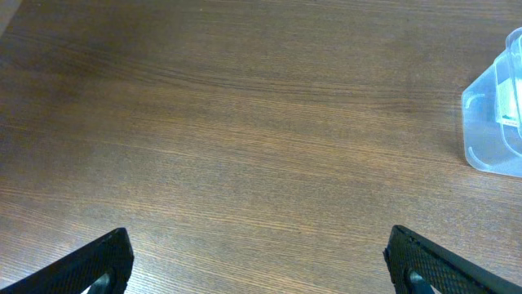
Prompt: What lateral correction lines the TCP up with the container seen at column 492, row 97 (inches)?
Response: 10.2 inches right.

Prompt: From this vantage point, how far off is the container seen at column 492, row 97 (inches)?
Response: Depth: 11.6 inches.

